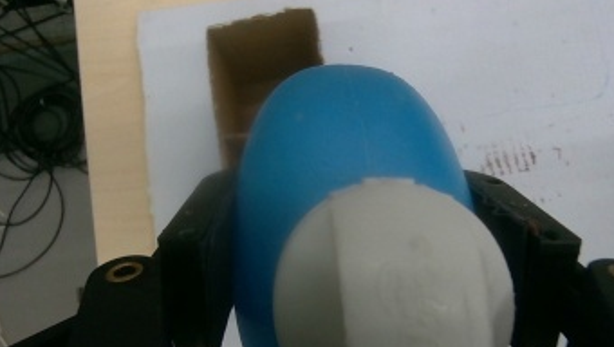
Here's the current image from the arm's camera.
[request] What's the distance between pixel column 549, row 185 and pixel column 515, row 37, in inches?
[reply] 7.7in
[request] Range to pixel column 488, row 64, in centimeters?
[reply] 50.0cm
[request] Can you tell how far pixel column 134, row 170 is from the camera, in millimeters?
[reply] 519mm
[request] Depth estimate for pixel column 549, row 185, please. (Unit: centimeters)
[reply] 48.4cm
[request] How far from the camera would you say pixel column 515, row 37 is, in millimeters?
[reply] 503mm
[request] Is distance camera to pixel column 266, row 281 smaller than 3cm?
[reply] no
